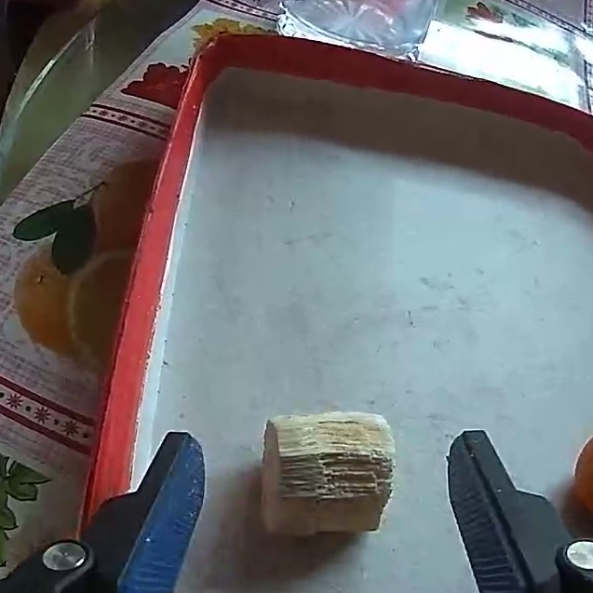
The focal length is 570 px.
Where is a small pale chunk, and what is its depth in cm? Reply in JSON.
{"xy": [330, 464], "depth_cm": 12.7}
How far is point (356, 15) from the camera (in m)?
0.256
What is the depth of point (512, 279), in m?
0.209
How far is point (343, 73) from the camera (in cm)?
23.1
